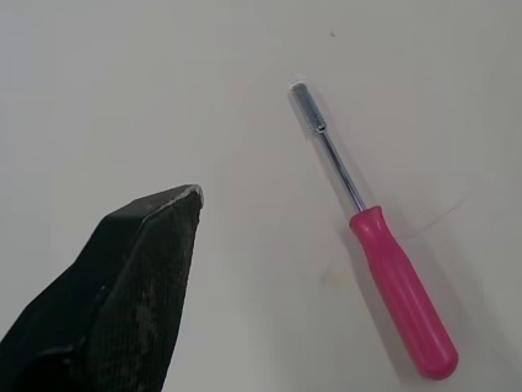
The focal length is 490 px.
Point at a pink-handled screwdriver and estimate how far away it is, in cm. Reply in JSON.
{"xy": [415, 317], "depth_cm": 22.6}
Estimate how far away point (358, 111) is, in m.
0.287
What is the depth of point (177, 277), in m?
0.086
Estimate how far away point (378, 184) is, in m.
0.270
